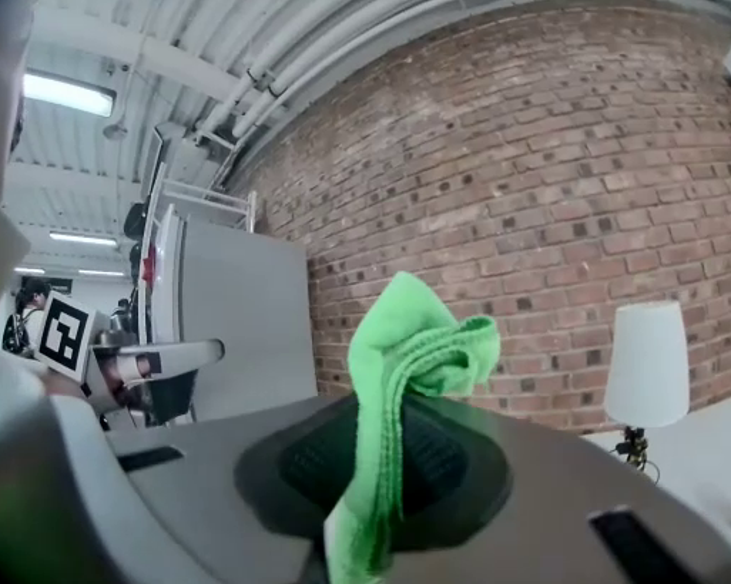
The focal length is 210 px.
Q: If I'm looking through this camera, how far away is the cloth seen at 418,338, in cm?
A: The depth is 9.9 cm.
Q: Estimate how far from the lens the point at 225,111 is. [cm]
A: Maybe 104.9 cm.
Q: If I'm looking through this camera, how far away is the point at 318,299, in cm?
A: Around 99.1 cm.
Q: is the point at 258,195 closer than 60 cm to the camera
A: No.
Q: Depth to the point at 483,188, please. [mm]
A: It's roughly 579 mm from the lens.
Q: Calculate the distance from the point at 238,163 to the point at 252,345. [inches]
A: About 72.5 in apart.
